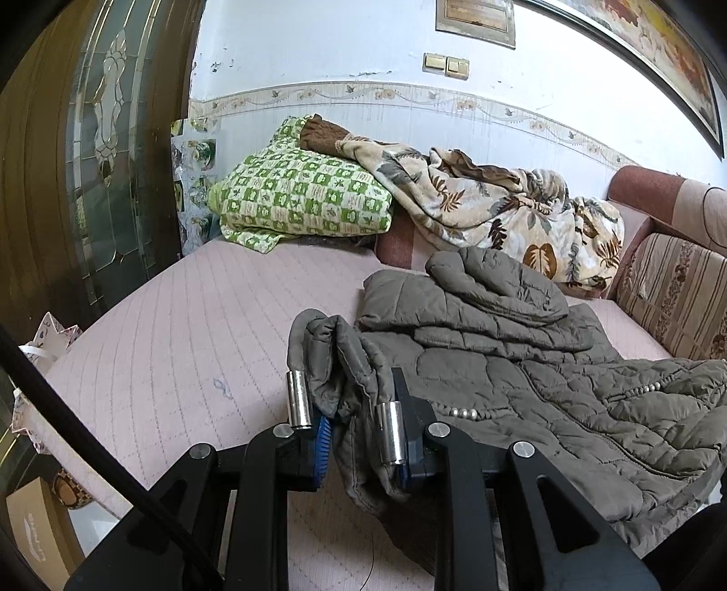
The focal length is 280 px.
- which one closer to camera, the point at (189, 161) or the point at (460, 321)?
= point at (460, 321)
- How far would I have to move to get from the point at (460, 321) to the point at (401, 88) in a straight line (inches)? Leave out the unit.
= 35.2
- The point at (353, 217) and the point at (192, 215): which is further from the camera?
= point at (192, 215)
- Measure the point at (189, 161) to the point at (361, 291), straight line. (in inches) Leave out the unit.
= 31.8
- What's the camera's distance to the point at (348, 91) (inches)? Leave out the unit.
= 31.9
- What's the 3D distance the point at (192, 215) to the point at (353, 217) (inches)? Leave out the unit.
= 25.6
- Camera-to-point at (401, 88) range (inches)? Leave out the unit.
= 30.9
